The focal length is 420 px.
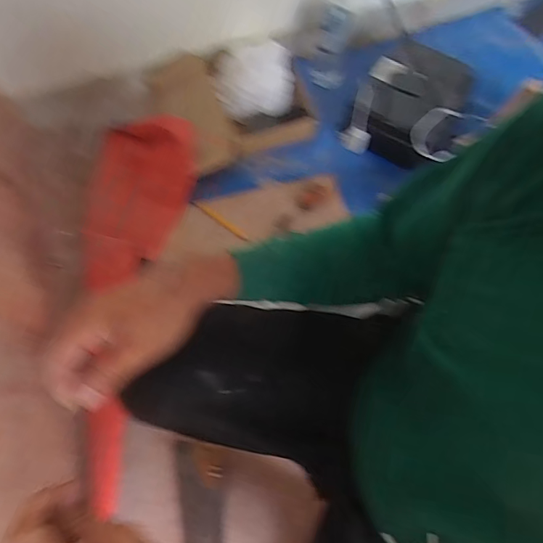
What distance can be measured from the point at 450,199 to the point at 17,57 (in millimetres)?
1037

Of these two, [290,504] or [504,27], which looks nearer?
[290,504]

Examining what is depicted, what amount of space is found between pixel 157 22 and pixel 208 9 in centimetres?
15.2

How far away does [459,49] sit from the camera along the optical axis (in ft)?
3.392

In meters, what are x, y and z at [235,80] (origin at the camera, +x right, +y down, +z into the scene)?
(-0.089, -0.474, 1.032)

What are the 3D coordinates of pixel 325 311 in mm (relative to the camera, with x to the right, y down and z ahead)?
(66, 49, 508)

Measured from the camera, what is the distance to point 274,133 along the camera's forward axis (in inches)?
40.09

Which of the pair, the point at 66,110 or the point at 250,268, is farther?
the point at 66,110

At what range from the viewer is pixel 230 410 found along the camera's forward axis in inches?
17.75

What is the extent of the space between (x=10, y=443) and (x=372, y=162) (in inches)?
35.85

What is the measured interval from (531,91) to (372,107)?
32.7 centimetres

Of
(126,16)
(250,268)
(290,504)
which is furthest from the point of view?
(126,16)

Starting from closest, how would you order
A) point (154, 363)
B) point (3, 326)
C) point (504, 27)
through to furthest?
1. point (154, 363)
2. point (3, 326)
3. point (504, 27)

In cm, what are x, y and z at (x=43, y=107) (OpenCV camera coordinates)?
(-58.1, -41.8, 106.1)

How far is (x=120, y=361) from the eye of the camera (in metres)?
0.358

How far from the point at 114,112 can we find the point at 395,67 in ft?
2.334

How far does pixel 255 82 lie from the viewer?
1.027 m

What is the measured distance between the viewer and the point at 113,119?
1.083 meters

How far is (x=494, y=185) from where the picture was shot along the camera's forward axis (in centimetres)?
31.3

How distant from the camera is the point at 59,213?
980mm

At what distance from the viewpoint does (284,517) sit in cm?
76.4

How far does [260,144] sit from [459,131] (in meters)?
0.466

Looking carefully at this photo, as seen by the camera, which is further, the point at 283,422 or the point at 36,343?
the point at 36,343
